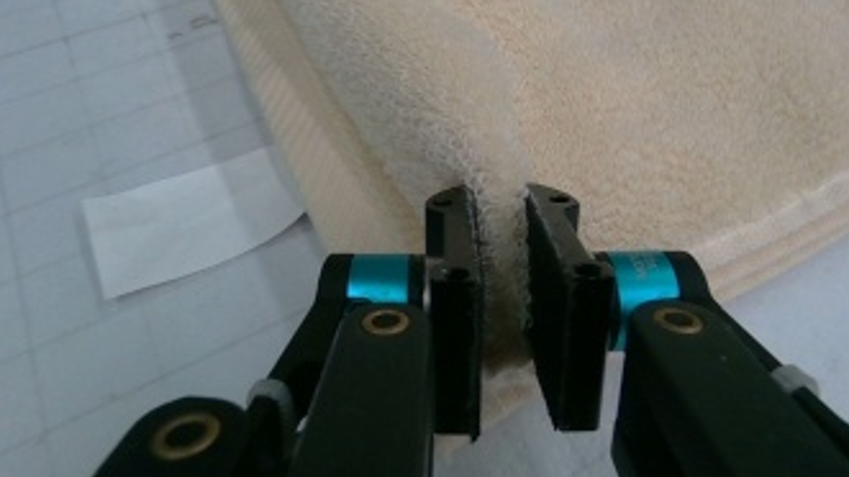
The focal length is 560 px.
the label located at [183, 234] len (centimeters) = 4.9
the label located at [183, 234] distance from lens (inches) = 5.4
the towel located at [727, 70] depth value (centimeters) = 15.2
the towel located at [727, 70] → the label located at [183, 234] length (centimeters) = 14.9
